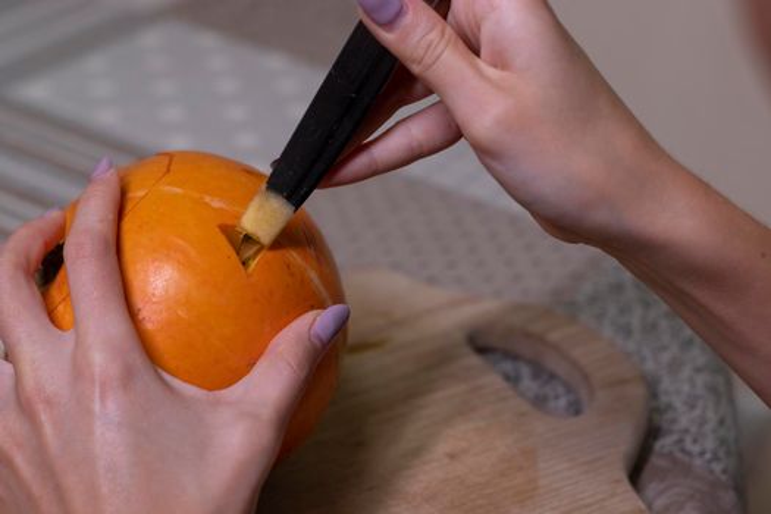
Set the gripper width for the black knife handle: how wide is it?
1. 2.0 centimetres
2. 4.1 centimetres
1. 2.0 centimetres
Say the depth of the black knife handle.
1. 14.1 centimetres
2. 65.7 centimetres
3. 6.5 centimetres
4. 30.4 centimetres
2. 65.7 centimetres
